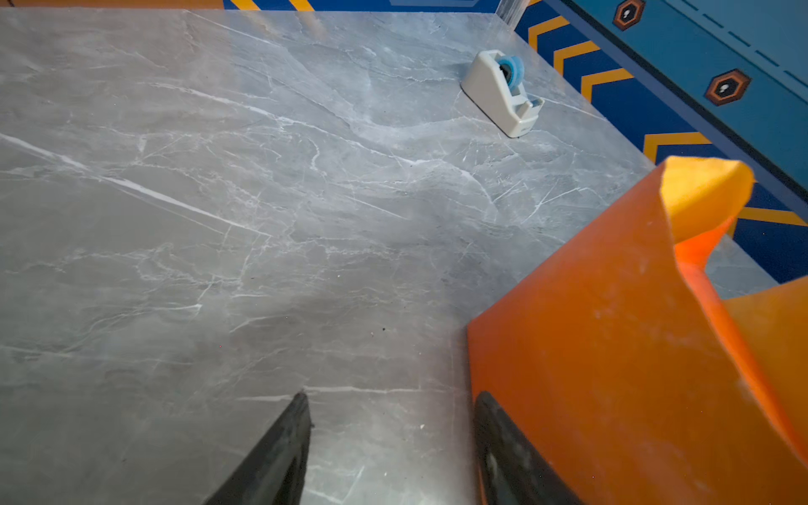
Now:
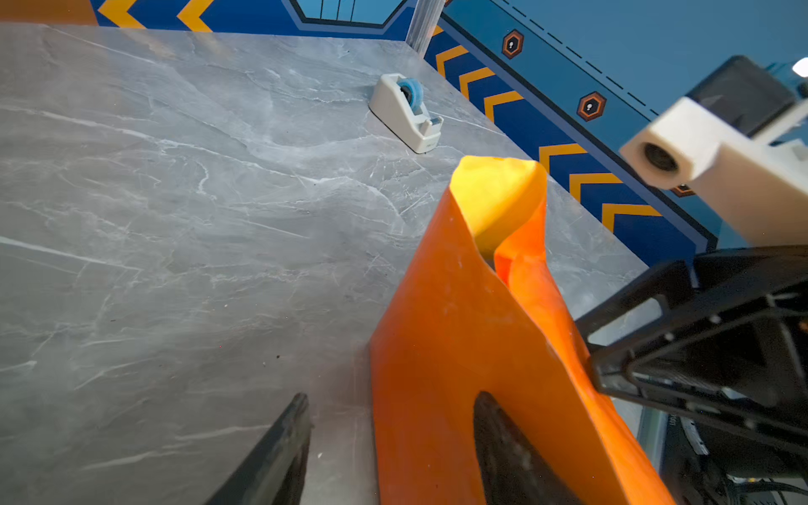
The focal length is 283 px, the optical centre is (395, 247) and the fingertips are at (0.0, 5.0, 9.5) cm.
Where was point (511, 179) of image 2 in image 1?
[700, 180]
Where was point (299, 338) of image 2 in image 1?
[401, 315]
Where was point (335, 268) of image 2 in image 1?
[431, 251]
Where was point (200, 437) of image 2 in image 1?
[323, 390]
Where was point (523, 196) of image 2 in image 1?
[706, 200]
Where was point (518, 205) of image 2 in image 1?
[699, 209]
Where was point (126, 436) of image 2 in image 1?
[268, 378]
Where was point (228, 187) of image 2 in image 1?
[335, 164]
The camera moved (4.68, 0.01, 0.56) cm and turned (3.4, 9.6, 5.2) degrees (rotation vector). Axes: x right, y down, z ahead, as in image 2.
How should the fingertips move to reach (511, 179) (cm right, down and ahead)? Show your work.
Same point in image 1: (700, 180)
Lens distortion: small
Corrected for the turn = (700, 180) rotated by (-3.4, -9.6, -5.2) degrees = (604, 184)
Shift in x = 604 - 511 = 93 px
Pixels from centre = 604 - 395 = 209 px
Depth = (focal length × move right - pixels from centre × move ahead) / shift = (283 × 4.68 - 209 × 0.56) / 93 = (1324.44 - 117.04) / 93 = 1207.4 / 93 = 13.0 cm
Right of the camera ≈ 5.3 cm
Down from the camera ≈ -2.9 cm
Offset = (right, down, depth) - fingertips = (5.3, -2.9, 13.0) - (0.0, 5.0, 9.5) = (5.3, -7.9, 3.5) cm
If I closed now, would that point be between the fingertips? no
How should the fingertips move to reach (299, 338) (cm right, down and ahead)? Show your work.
Same point in image 1: (401, 315)
Lens distortion: small
Corrected for the turn = (401, 315) rotated by (-3.4, -9.6, -5.2) degrees = (360, 335)
Shift in x = 360 - 299 = 61 px
Pixels from centre = 360 - 395 = -35 px
Depth = (focal length × move right - pixels from centre × move ahead) / shift = (283 × 4.68 - (-35) × 0.56) / 61 = (1324.44 - (-19.6)) / 61 = 1344.04 / 61 = 22.0 cm
Right of the camera ≈ -7.4 cm
Down from the camera ≈ 6.6 cm
Offset = (right, down, depth) - fingertips = (-7.4, 6.6, 22.0) - (0.0, 5.0, 9.5) = (-7.4, 1.6, 12.5) cm
If I closed now, would that point be between the fingertips? no
